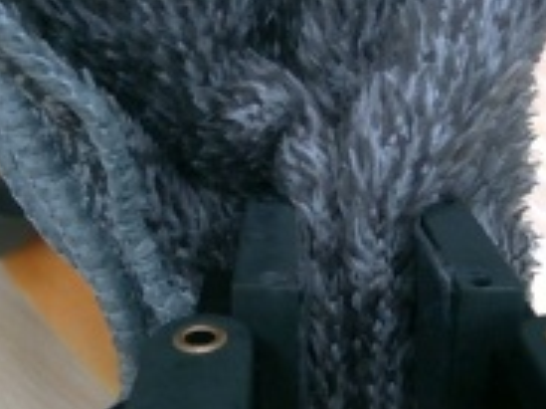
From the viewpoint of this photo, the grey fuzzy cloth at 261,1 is 9.0 cm away.
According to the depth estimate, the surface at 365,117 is 8.9 cm from the camera.
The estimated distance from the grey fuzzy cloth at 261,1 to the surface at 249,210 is 2.9 cm.
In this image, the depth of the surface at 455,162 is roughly 9.1 cm.
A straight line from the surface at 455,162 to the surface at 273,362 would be 3.9 cm long.
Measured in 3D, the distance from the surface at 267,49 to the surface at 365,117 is 1.8 cm.
